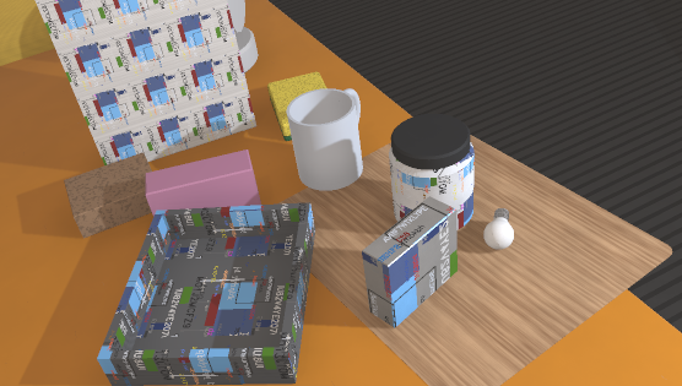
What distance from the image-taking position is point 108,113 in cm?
77.1

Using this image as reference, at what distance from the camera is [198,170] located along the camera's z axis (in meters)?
0.702

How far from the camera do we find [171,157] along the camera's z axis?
827 mm

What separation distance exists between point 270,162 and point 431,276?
277 mm

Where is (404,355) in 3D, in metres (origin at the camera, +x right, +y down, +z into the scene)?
(0.051, 0.133, 0.562)

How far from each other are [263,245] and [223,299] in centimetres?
7.5

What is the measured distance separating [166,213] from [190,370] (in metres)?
0.189

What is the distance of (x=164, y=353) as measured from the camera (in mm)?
545

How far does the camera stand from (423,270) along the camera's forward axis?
1.906 feet

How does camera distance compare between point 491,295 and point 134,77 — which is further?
point 134,77

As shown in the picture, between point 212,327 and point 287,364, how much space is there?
0.328ft

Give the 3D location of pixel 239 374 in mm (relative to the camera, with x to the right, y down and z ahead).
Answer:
(-81, 146, 549)

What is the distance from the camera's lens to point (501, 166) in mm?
739

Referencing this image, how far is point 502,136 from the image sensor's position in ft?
6.971

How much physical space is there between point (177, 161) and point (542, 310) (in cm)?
45.6

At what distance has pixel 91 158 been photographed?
2.776 feet

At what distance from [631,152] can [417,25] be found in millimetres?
1088

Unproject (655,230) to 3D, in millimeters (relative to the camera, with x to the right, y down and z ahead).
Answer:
(783, 95, 1741)

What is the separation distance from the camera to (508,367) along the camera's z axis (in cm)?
54.2
